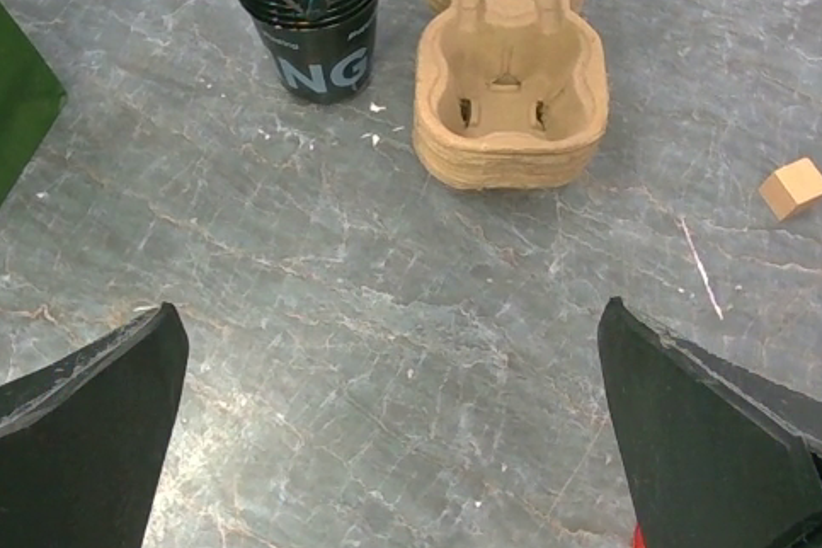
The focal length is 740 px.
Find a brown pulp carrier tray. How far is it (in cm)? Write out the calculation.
Location: (509, 108)
Edges: (429, 26), (589, 26)
Size in pixels = 589 − 429 = 160 px
True size ≈ 9.2 cm
Depth = focal length × true size / size in pixels = 740 × 9.2 / 160 = 42.5 cm
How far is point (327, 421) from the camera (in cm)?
41.5
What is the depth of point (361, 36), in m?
0.440
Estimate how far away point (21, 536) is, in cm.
8.5
